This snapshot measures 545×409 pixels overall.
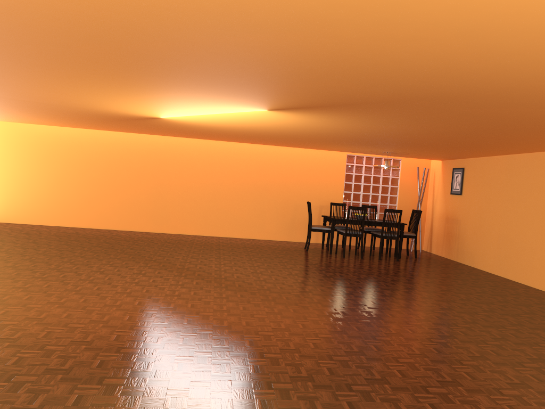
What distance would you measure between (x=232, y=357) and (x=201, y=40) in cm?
177

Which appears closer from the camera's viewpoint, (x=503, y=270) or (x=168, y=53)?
(x=168, y=53)

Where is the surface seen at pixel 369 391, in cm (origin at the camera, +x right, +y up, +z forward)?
(50, -97, 245)

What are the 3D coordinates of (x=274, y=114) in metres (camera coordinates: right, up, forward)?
(0.02, 0.88, 4.63)

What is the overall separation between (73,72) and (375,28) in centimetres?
233

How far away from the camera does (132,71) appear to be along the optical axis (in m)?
3.17

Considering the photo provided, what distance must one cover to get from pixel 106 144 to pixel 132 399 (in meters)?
6.90

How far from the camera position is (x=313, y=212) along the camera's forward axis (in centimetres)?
886

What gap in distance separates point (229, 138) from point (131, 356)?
5222 millimetres

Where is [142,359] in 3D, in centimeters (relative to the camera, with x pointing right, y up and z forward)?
(-72, -86, 263)

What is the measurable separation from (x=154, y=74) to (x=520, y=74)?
2259mm

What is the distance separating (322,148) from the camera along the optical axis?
26.3 feet

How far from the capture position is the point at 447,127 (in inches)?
180

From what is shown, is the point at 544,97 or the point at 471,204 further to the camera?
the point at 471,204

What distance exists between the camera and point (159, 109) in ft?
16.1

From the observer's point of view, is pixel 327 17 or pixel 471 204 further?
pixel 471 204

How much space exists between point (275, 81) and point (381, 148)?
4369mm

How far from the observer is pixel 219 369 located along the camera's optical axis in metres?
2.57

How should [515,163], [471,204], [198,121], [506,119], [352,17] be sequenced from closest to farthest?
1. [352,17]
2. [506,119]
3. [198,121]
4. [515,163]
5. [471,204]

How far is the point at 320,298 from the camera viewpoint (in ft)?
14.6

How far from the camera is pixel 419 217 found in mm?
7852

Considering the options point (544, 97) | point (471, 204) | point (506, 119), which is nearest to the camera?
point (544, 97)

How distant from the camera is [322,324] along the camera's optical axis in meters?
3.59
